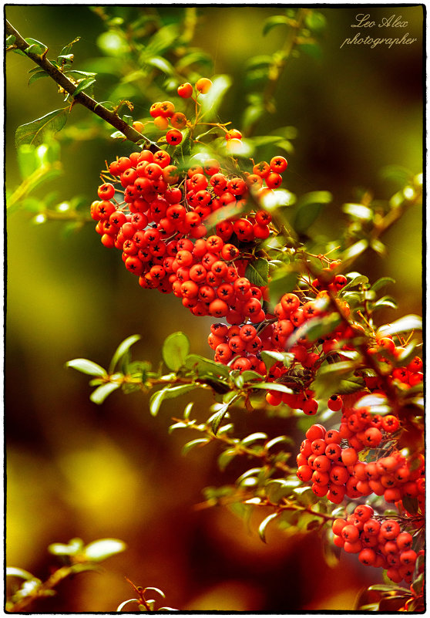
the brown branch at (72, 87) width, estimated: 4mm
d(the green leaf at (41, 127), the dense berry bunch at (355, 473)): 182mm
